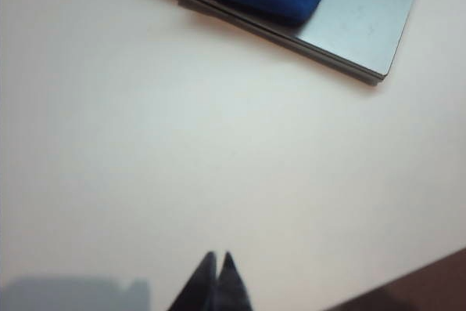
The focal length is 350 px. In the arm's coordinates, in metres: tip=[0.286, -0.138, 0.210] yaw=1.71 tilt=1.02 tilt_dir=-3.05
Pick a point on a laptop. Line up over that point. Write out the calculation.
Laptop: pixel (352, 33)
Where the gripper would land: (216, 302)
Error right in the picture ~ 0.115 m
Error up in the picture ~ 0.237 m
Picture right, in the arm's axes = (cos(yaw), sin(yaw)) = (cos(1.71), sin(1.71)) = (-0.139, 0.990)
Picture up, in the arm's axes = (-sin(yaw), cos(yaw)) = (-0.990, -0.139)
Move = error right * picture right + error up * picture up = 0.115 * (-0.139, 0.990) + 0.237 * (-0.990, -0.139) = (-0.251, 0.081) m
Target = tip + move = (0.286, -0.138) + (-0.251, 0.081) = (0.035, -0.057) m
Length of the move = sqrt((-0.251)**2 + 0.081**2) = 0.264 m
Lined up before moving (within 0.02 m)? 0.264 >= 0.02, so no
